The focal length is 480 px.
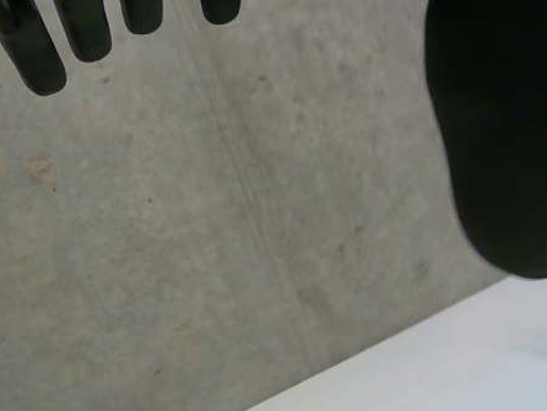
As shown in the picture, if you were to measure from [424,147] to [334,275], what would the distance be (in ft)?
0.81

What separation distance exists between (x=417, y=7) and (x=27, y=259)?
27.09 inches

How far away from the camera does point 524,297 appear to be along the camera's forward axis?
2.322 ft

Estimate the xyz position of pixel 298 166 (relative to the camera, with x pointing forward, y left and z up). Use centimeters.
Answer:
(70.5, -3.5, 5.7)

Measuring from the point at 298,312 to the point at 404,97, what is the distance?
14.45 inches

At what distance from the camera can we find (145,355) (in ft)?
2.06

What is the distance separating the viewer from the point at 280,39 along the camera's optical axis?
703 mm

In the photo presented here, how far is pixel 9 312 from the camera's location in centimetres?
57.8

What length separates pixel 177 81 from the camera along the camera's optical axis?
65.3 centimetres

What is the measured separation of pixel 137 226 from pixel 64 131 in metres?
0.16

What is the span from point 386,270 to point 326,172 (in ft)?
0.57

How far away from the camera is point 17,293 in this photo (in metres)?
0.58

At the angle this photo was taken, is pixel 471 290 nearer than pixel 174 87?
No

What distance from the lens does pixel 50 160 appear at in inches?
23.56

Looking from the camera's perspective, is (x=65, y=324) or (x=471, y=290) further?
(x=471, y=290)

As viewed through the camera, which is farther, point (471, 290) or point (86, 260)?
point (471, 290)

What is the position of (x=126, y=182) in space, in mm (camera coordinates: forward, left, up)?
(628, 195, 31)

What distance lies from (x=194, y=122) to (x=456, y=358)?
45.1 centimetres

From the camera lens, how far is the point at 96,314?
24.03 inches

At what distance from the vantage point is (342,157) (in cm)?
72.7

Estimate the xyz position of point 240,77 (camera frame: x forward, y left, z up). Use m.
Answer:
(0.682, 0.047, 0.182)
